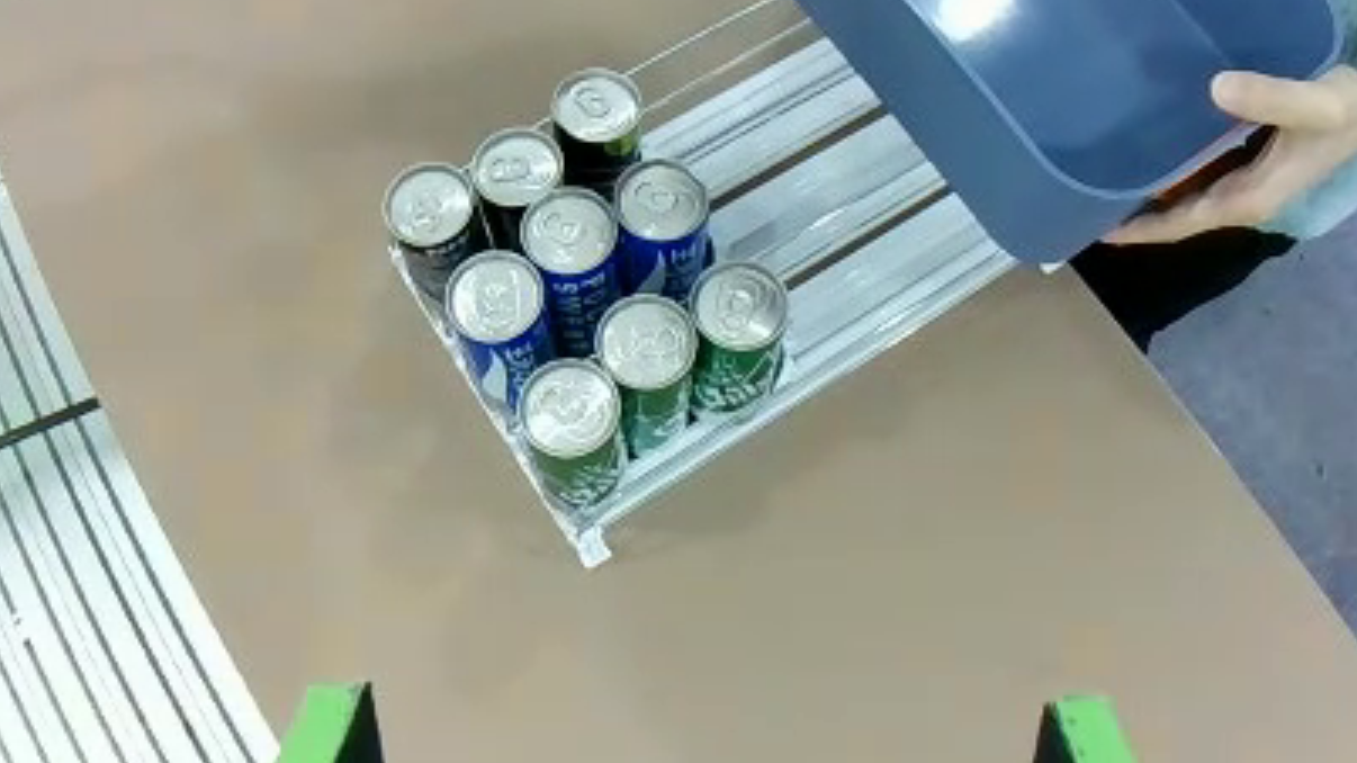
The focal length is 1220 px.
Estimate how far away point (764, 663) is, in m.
0.70
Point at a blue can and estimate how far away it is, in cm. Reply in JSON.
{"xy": [494, 298], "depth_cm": 62.6}
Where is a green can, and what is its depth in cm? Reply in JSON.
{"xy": [568, 403], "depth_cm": 60.7}
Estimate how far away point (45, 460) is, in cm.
87.7
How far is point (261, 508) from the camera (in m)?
0.73
